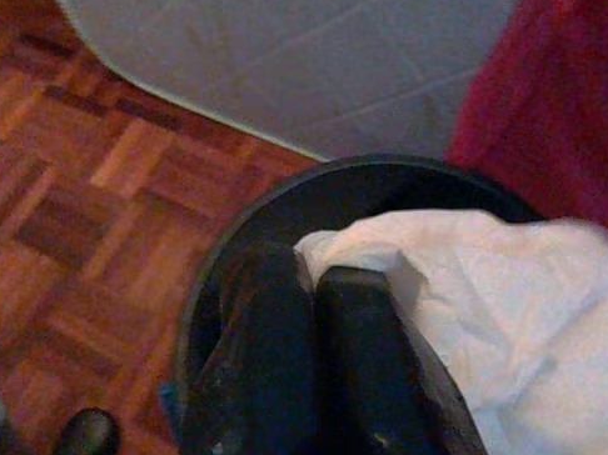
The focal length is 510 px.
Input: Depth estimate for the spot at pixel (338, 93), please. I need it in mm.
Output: 550 mm from the camera.
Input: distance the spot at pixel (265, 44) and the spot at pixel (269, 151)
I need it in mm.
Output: Straight line: 195 mm.
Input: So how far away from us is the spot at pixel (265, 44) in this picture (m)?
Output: 0.536 m, roughly.
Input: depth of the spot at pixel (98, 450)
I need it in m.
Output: Around 0.558 m.
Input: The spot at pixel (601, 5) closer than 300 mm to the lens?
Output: Yes.
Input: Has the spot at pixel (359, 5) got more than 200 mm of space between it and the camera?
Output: Yes.
